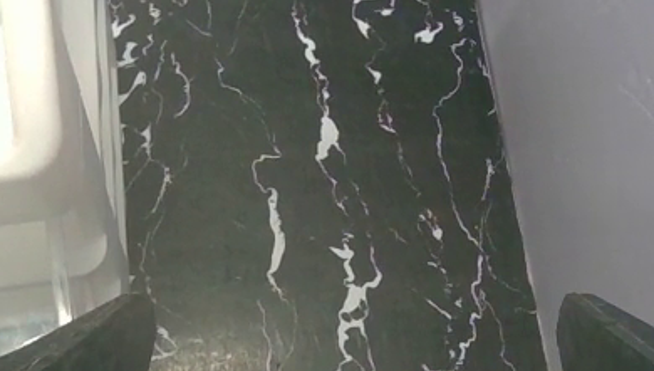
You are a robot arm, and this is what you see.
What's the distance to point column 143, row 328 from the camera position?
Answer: In this image, the depth of point column 143, row 328 is roughly 14.8 cm.
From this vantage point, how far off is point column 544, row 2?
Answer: Relative to the camera, point column 544, row 2 sits at a depth of 38.9 cm.
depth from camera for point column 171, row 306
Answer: The depth at point column 171, row 306 is 37.8 cm.
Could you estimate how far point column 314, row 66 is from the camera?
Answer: From where the picture was taken, point column 314, row 66 is about 44.3 cm away.
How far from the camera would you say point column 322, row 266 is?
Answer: The distance from the camera to point column 322, row 266 is 40.0 cm.
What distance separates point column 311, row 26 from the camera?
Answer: From where the picture was taken, point column 311, row 26 is about 45.2 cm away.
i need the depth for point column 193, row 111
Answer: By my estimate, point column 193, row 111 is 41.8 cm from the camera.
